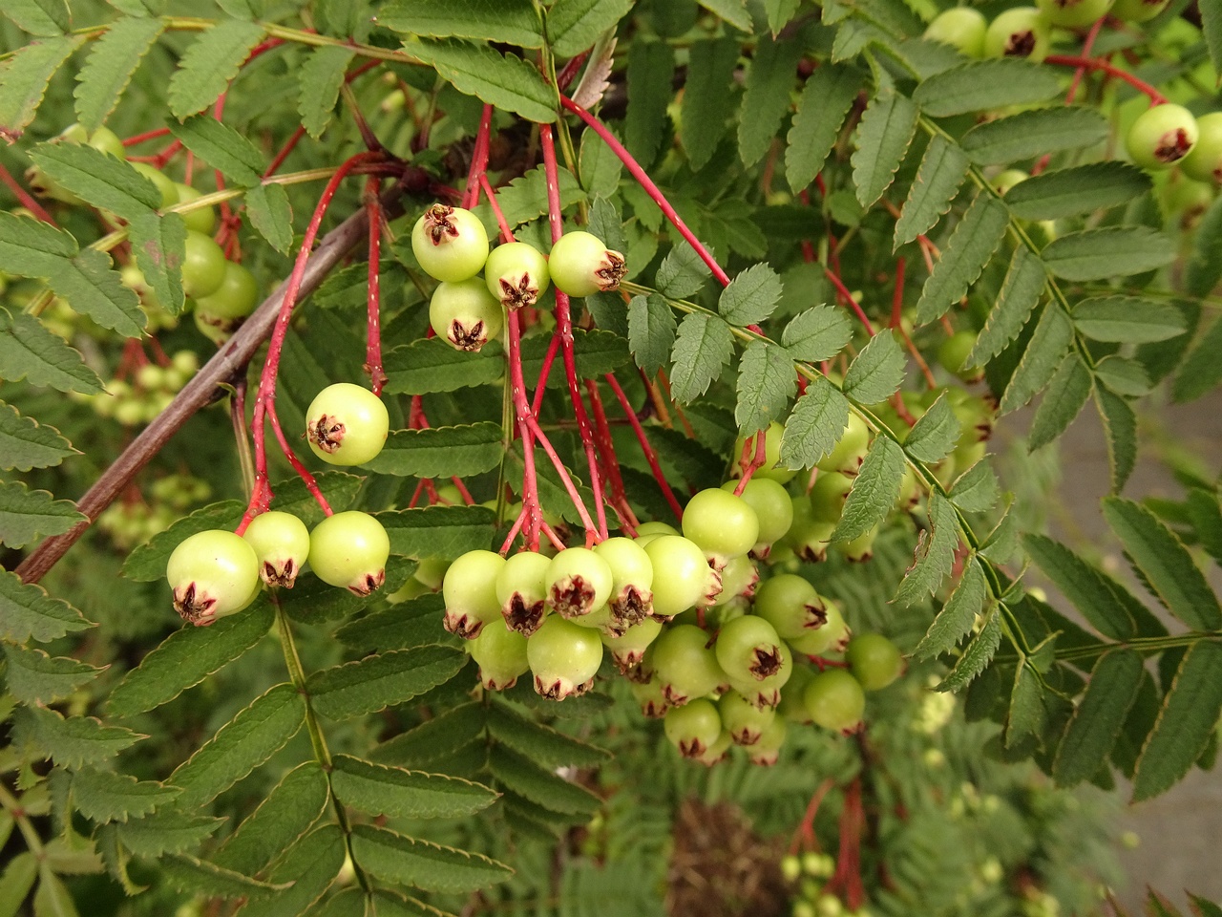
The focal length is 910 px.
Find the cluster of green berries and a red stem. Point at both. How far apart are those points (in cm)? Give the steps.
Cluster of green berries: at (690, 612), depth ≈ 11.7 cm
Red stem: at (568, 330), depth ≈ 9.8 cm
Gap across the image ≈ 3.7 cm
Depth gap = 11.7 - 9.8 = 1.9 cm
Total distance = √(gap across the image² + depth gap²) = √(3.7² + 1.9²) = 4.2 cm
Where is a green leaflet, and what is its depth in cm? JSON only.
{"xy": [188, 659], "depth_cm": 9.9}
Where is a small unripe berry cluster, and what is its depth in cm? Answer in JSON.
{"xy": [502, 273], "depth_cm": 9.2}
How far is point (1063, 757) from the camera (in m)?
0.117
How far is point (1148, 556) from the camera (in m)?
0.121
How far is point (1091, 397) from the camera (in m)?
0.120
